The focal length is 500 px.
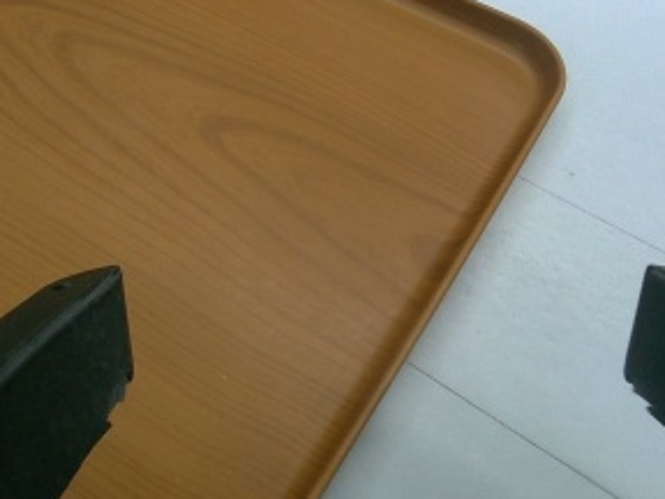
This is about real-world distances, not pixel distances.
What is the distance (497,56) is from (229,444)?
20.3 centimetres

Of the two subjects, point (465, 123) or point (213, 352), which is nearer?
point (213, 352)

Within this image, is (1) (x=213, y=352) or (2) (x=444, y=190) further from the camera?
(2) (x=444, y=190)

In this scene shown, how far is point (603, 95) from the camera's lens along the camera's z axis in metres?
0.231

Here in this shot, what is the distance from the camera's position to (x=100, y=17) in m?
0.235

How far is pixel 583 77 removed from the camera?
236 millimetres

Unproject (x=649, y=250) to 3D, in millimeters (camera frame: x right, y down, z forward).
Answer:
(124, 0, 196)

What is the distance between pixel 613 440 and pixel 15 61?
0.280 metres

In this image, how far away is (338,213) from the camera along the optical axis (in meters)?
0.194

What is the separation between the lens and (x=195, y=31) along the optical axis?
0.233 m

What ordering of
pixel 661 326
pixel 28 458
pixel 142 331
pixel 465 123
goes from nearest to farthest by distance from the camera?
pixel 28 458 → pixel 661 326 → pixel 142 331 → pixel 465 123

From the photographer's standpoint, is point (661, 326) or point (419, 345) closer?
point (661, 326)

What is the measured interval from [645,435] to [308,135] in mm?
163

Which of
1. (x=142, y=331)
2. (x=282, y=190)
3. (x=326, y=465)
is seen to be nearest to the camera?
(x=326, y=465)

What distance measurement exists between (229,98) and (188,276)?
8.4 centimetres

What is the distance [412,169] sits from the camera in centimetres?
20.5

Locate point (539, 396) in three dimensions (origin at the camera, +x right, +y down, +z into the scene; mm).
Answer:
(69, 49, 168)

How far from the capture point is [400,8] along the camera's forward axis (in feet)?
0.810

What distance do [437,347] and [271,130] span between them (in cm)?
11.0

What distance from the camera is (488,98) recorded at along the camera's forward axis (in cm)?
22.4

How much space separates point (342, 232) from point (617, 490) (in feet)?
0.405

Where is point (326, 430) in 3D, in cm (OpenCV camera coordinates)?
(-0.2, 5.7, 15.8)

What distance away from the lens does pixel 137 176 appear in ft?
0.642
